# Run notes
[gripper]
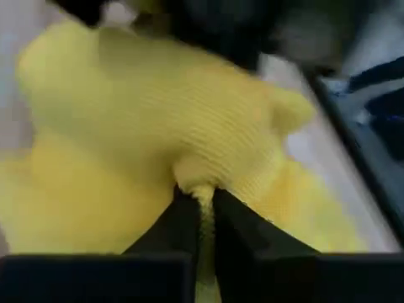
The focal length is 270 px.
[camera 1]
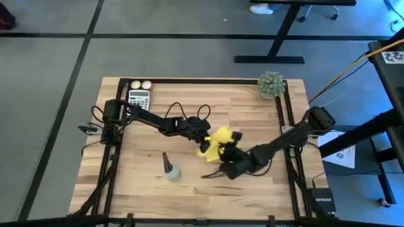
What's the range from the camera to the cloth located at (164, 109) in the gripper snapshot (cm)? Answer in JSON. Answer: {"answer_cm": 9.5}
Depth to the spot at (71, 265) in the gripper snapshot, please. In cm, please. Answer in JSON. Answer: {"answer_cm": 3.3}
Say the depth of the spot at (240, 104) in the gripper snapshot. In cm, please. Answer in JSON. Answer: {"answer_cm": 10.0}
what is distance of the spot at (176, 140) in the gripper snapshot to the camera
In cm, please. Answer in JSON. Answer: {"answer_cm": 9.4}
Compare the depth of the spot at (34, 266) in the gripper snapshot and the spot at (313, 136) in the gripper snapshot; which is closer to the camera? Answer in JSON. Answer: {"answer": "spot at (34, 266) in the gripper snapshot"}
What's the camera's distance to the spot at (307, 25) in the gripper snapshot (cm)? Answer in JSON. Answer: {"answer_cm": 9.3}
